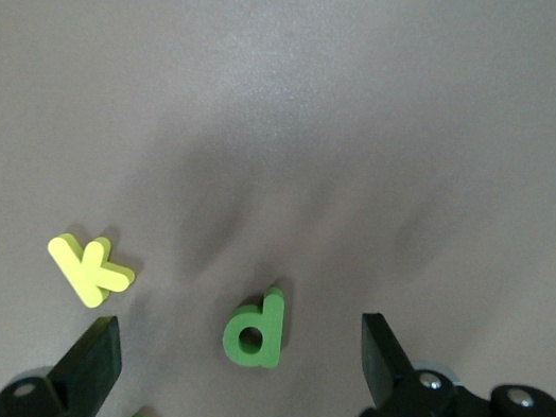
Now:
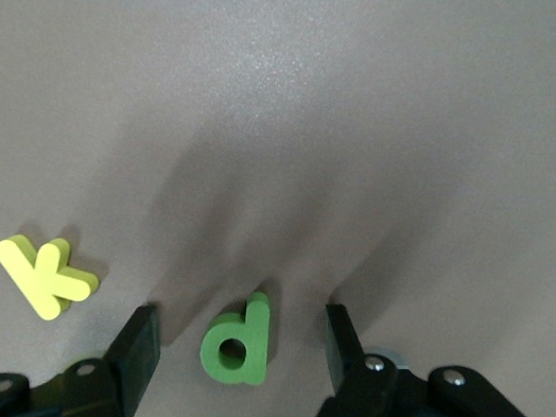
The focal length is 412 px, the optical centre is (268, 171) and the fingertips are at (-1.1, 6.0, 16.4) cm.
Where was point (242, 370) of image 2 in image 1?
[259, 355]
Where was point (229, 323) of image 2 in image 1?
[248, 314]
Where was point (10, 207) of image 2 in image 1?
[58, 209]
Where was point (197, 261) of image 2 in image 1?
[222, 259]
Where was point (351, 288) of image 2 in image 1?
[356, 284]
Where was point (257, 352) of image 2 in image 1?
[272, 340]
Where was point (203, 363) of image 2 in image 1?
[224, 348]
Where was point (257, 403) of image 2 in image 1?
[271, 385]
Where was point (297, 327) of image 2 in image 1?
[308, 318]
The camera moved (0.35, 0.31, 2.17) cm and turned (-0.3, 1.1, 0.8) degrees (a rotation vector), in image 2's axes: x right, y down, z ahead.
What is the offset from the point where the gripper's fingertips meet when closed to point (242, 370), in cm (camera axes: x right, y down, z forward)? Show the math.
In image 1: (259, 355)
Lens distortion: small
Without the rotation = (259, 355) rotated by (0.3, -1.1, -0.8) degrees = (254, 353)
Parallax in y = 353 − 370 = -17 px
Pixels from centre = 353 − 171 = 182 px
Depth = (focal length × move down − pixels from centre × move ahead) ÷ parallax = (412 × 0.31 − 182 × 2.17) ÷ (-17) = (127.72 − 394.94) ÷ (-17) = -267.22 ÷ (-17) = 15.7 cm
Right of the camera = (x − centre x) × depth ÷ focal length = (242 − 268) × 15.7 ÷ 412 = -1.0 cm
Down from the camera = (y − centre y) × depth ÷ focal length = (370 − 171) × 15.7 ÷ 412 = 7.6 cm
From the fingertips = (right, down, depth) − fingertips = (-1.0, 7.6, 15.7) − (-1.1, 6.0, 16.4) = (0.1, 1.6, -0.7) cm
Between the fingers? maybe
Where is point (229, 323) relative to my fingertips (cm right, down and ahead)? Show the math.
In image 1: (248, 314)
Lens distortion: small
Without the rotation = (248, 314) rotated by (0.3, -1.1, -0.8) degrees = (242, 312)
Parallax in x = 242 − 229 = 13 px
Pixels from centre = 242 − 268 = -26 px
Depth = (focal length × move right − pixels from centre × move ahead) ÷ parallax = (412 × 0.35 − (-26) × 2.17) ÷ 13 = (144.2 − (-56.42)) ÷ 13 = 200.62 ÷ 13 = 15.4 cm
Right of the camera = (x − centre x) × depth ÷ focal length = (229 − 268) × 15.4 ÷ 412 = -1.5 cm
Down from the camera = (y − centre y) × depth ÷ focal length = (323 − 171) × 15.4 ÷ 412 = 5.7 cm
From the fingertips = (right, down, depth) − fingertips = (-1.5, 5.7, 15.4) − (-1.1, 6.0, 16.4) = (-0.4, -0.3, -1.0) cm
Between the fingers? yes
